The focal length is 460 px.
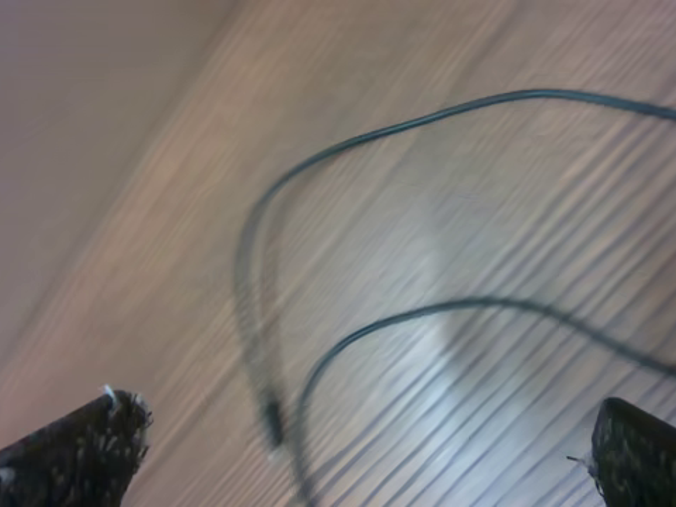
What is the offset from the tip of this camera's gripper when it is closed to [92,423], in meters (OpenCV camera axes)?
(-0.050, -0.005, -0.012)

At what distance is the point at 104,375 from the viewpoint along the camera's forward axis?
13.87 inches

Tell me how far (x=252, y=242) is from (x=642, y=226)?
22.1 cm

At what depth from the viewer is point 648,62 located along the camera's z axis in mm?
207

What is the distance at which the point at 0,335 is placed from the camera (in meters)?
0.385

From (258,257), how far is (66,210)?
0.515ft

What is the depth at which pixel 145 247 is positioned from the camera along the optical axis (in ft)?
1.126

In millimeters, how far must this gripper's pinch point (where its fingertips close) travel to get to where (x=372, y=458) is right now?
180

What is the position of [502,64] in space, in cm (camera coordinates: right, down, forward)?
(8.9, -10.2, 23.8)

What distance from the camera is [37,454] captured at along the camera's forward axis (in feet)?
0.235

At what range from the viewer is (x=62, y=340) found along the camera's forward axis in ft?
1.231

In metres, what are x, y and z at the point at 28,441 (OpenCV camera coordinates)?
(-0.048, 0.029, 0.075)

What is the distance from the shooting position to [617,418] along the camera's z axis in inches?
3.26

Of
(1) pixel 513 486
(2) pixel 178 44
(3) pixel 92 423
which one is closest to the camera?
(3) pixel 92 423

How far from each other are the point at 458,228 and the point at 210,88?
20.4 centimetres

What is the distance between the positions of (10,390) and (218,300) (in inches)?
8.93

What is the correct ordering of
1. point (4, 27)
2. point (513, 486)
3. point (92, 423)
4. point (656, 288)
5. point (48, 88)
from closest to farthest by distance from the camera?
point (92, 423) → point (656, 288) → point (513, 486) → point (4, 27) → point (48, 88)

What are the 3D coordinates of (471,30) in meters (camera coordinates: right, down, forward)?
(0.074, -0.124, 0.247)

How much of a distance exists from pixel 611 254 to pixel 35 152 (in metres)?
0.343

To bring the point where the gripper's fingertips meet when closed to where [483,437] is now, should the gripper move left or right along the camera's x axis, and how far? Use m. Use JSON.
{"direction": "right", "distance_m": 0.067}

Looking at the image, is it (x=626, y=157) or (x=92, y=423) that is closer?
(x=92, y=423)

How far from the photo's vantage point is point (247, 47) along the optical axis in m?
0.316

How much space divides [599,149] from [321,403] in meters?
0.204

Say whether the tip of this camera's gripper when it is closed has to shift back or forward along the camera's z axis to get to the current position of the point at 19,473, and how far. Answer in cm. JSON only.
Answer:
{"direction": "back", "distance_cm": 2.8}

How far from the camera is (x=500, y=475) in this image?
224 mm

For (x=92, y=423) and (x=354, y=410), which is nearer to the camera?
(x=92, y=423)

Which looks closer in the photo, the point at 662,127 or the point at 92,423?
the point at 92,423
